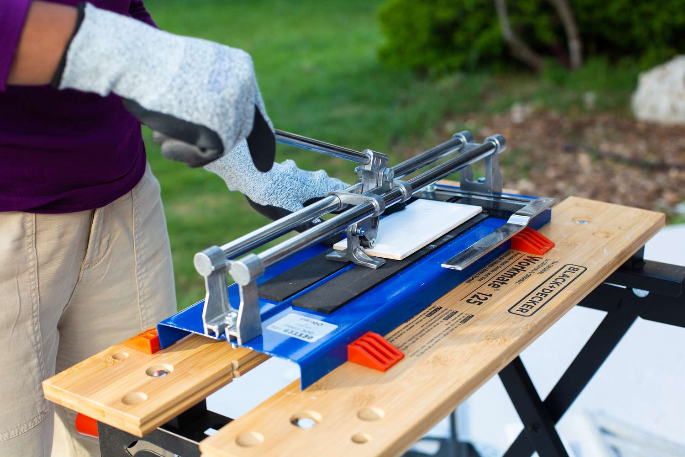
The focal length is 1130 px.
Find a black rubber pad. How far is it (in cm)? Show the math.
Pixel: (369, 276)
Opposite edges: (294, 305), (487, 216)
Size in pixels = √((487 − 294)² + (305 − 216)²) = 213 px
Physical size ≈ 22.4 cm
Distance = focal length × physical size / size in pixels = 1130 × 22.4 / 213 = 118.8 cm
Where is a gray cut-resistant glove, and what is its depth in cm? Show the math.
Pixel: (273, 183)
Opposite edges: (205, 167), (346, 186)
Size in pixels = √((346 − 205)² + (186 − 167)²) = 142 px
Physical size ≈ 16.2 cm
Distance = focal length × physical size / size in pixels = 1130 × 16.2 / 142 = 128.9 cm
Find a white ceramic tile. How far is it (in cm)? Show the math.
Pixel: (416, 227)
Opposite edges: (335, 248), (480, 207)
Size in pixels = √((480 − 335)² + (248 − 207)²) = 151 px
Physical size ≈ 17.5 cm
Distance = focal length × physical size / size in pixels = 1130 × 17.5 / 151 = 131.0 cm
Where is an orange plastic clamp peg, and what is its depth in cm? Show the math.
Pixel: (373, 352)
Opposite edges: (347, 347), (403, 358)
Size in pixels = √((403 − 347)² + (358 − 347)²) = 57 px
Physical size ≈ 5.5 cm
Distance = focal length × physical size / size in pixels = 1130 × 5.5 / 57 = 109.0 cm
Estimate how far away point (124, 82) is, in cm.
98.3
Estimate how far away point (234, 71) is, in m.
1.006
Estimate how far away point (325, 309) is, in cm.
113.4
